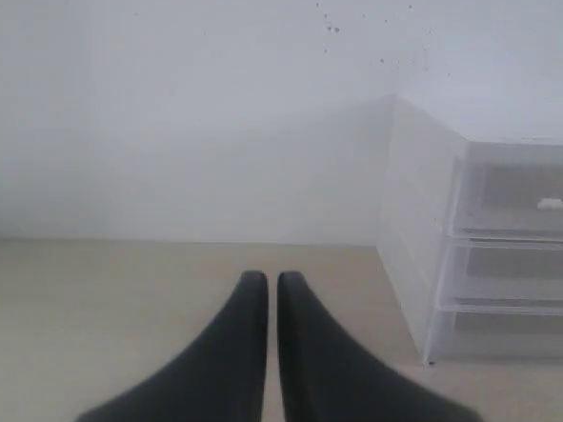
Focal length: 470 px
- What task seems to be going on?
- No clear task can be made out from this photo.
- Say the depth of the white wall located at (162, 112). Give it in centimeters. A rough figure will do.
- About 62cm.
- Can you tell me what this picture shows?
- It shows a plain surface in front of a pale wall, with a white unit that looks like a set of drawers or shelves on the right and two dark, blurry fingers at the bottom.
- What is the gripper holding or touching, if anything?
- The gripper doesn't appear to be holding or touching anything.
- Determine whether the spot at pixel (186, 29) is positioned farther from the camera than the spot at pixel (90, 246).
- Nope.
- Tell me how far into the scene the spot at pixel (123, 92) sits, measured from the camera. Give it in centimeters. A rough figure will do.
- About 61cm.
